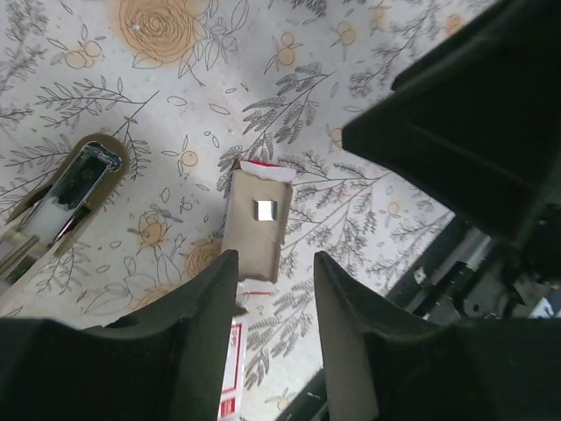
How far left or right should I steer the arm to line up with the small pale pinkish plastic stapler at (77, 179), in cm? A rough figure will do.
Probably 10cm to the left.

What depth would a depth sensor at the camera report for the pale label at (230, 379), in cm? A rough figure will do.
Roughly 21cm from the viewpoint.

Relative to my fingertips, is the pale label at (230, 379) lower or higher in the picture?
In the picture, the pale label at (230, 379) appears lower than the fingertips.

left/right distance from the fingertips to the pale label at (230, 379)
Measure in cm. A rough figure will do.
Roughly 3cm to the left.

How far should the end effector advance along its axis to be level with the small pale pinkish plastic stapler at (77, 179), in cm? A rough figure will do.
About 4cm, forward only.

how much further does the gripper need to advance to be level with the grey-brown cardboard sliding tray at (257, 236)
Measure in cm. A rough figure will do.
Something like 5cm.

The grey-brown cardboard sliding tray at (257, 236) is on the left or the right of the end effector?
Left, that's it.

